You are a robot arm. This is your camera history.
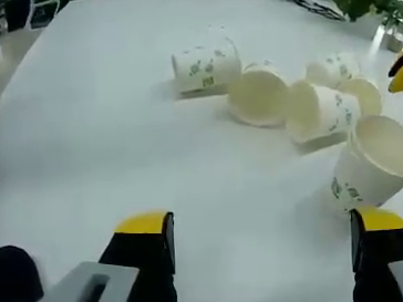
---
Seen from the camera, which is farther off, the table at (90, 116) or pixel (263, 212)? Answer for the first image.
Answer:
the table at (90, 116)
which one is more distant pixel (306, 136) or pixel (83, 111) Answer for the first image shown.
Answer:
pixel (83, 111)
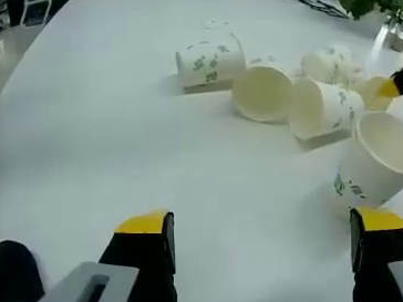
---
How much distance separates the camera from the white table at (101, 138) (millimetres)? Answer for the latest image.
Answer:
263 mm
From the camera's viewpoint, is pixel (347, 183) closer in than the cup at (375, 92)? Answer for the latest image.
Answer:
yes
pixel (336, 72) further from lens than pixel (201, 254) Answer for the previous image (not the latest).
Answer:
yes
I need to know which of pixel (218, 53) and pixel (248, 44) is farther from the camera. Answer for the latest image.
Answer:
pixel (248, 44)
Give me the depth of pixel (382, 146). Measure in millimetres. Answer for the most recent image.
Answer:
166 mm
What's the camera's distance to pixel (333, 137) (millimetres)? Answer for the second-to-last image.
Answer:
274 mm
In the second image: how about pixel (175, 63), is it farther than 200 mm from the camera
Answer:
yes
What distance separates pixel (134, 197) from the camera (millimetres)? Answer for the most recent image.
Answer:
216 mm
